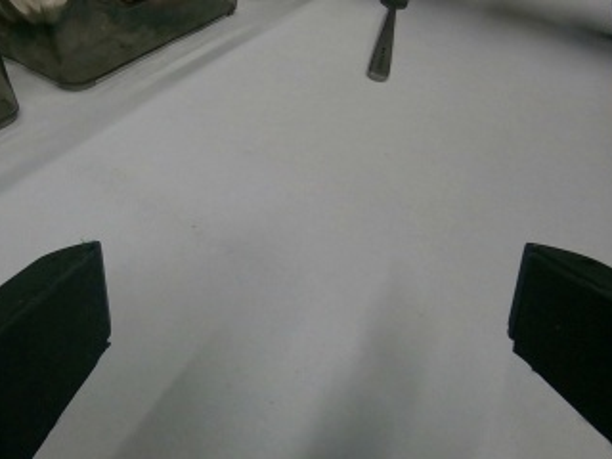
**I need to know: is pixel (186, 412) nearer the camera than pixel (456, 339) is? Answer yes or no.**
Yes

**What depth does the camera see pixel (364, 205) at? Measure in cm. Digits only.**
18

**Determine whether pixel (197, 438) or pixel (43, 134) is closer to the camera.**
pixel (197, 438)

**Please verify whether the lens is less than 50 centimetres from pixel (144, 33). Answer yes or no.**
Yes

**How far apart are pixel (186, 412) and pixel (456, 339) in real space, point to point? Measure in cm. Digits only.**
9

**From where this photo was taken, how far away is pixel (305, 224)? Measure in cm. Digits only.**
17

